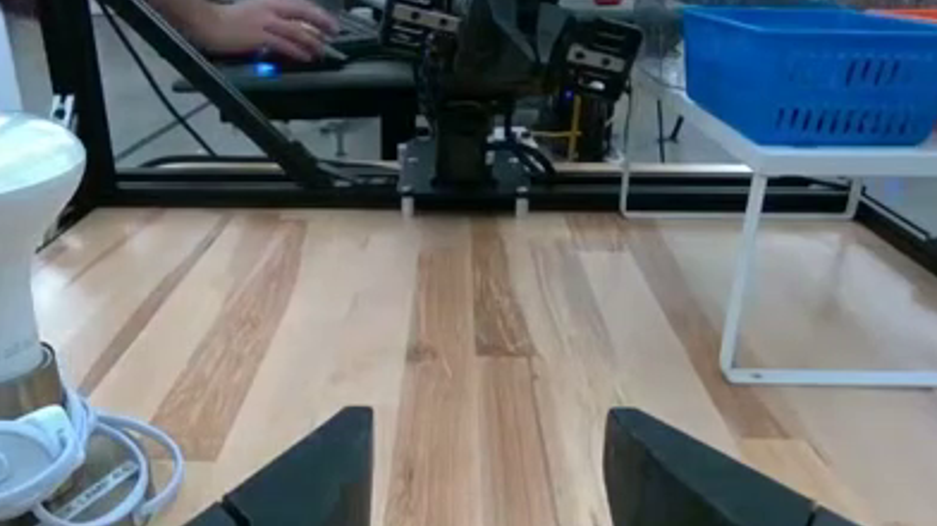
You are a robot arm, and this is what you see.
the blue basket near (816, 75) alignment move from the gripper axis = right by 18.6 centimeters and up by 2.9 centimeters
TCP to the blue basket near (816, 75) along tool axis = 30.4 centimeters
